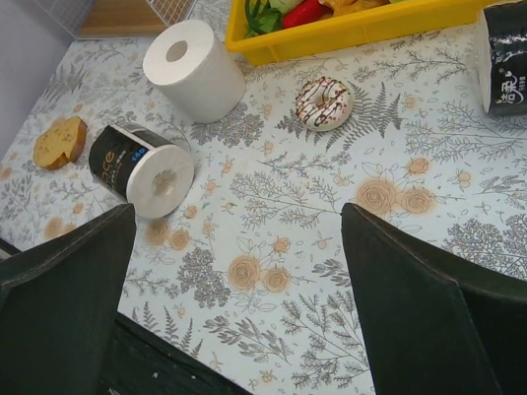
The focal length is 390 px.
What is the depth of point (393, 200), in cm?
40.9
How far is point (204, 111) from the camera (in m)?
0.547
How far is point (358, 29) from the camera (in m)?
0.478
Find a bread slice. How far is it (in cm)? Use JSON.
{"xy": [59, 146], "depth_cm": 67.3}
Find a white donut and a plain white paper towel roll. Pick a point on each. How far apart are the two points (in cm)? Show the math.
White donut: at (324, 101), depth ≈ 46.5 cm
Plain white paper towel roll: at (188, 64), depth ≈ 49.1 cm
Offset across the image ≈ 17.5 cm
Depth offset = 49.1 − 46.5 = 2.6 cm
Distance = √(offset across the image² + depth offset²) = √(17.5² + 2.6²) = 17.7 cm
